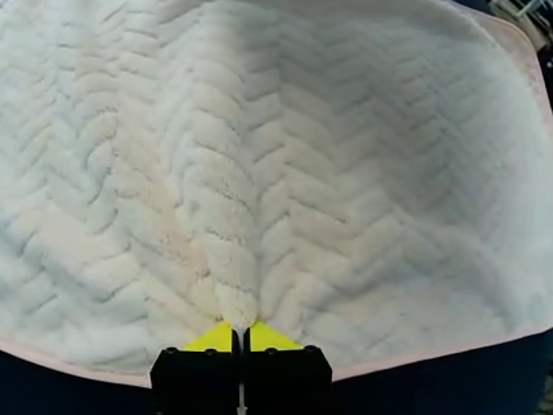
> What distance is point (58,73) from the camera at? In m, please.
0.121 m
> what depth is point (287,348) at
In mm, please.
93 mm
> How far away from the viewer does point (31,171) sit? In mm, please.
107 mm
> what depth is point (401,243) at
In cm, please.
13.4 cm
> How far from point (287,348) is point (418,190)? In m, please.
0.108 m
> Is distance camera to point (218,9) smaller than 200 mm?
yes
